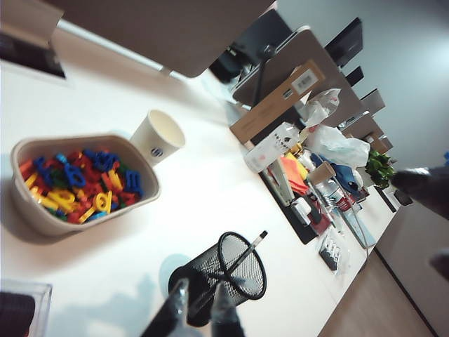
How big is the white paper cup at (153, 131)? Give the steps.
True size ~ 6.4 cm
Edge pixels: (143, 120), (172, 153)
Size in pixels = sqrt((172 - 143)**2 + (153 - 120)**2) = 44 px
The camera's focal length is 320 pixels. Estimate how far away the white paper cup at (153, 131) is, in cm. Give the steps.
Distance = focal length * true size / size in pixels = 320 * 6.4 / 44 = 46.5 cm
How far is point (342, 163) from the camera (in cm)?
162.6
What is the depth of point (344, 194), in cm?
136.7
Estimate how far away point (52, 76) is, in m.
0.494
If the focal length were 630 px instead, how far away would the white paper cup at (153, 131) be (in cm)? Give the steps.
Distance = focal length * true size / size in pixels = 630 * 6.4 / 44 = 91.6 cm
